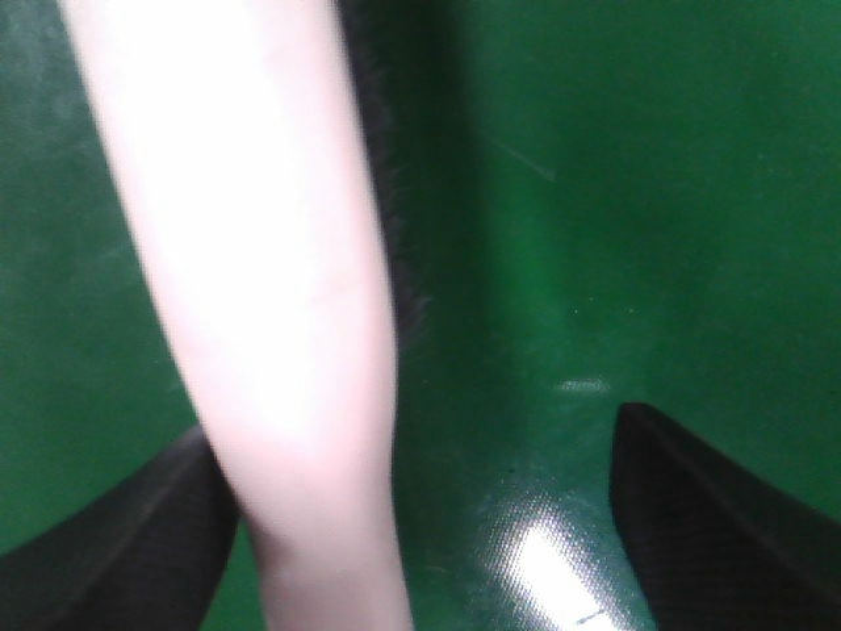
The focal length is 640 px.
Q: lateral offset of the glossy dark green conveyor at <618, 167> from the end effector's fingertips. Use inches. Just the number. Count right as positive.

1.8

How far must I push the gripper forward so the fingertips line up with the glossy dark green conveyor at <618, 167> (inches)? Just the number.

2.0

